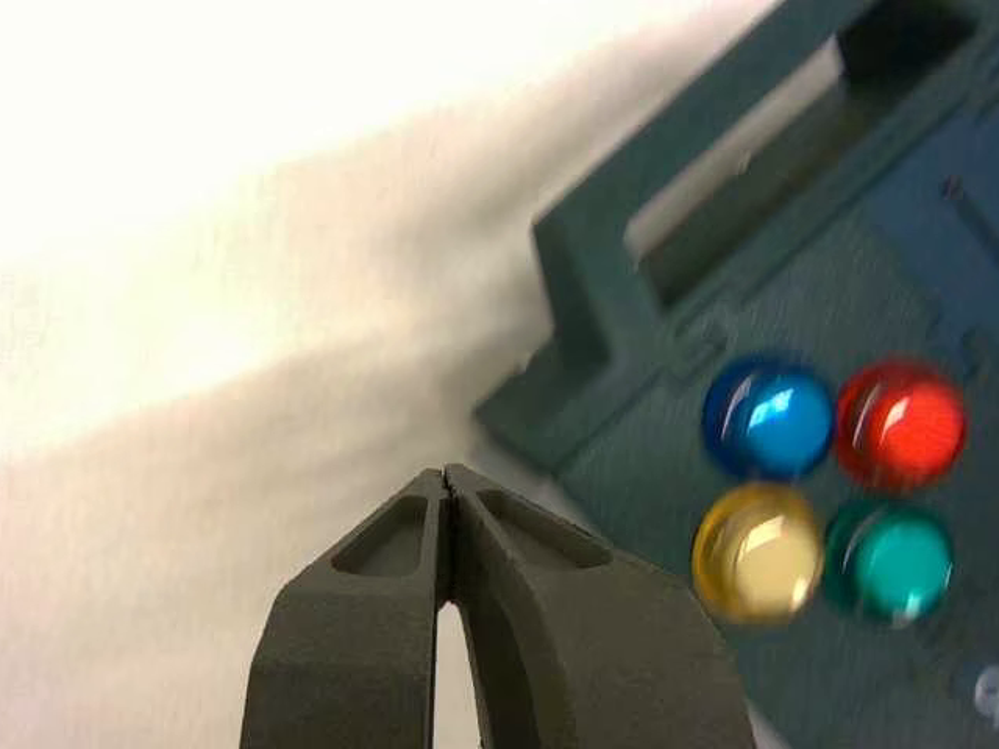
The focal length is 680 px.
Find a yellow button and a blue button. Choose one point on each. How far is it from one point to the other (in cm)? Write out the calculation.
Yellow button: pixel (757, 554), depth ≈ 16.4 cm
Blue button: pixel (771, 401), depth ≈ 16.3 cm
Gap in the image plane ≈ 3.8 cm
Depth gap = 16.4 - 16.3 = 0.1 cm
Total distance = √(gap in the image plane² + depth gap²) = √(3.8² + 0.1²) = 3.8 cm
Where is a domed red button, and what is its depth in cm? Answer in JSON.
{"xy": [899, 404], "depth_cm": 16.1}
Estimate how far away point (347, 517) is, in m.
0.24
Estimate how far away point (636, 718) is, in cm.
6.9
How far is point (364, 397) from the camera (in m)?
0.24
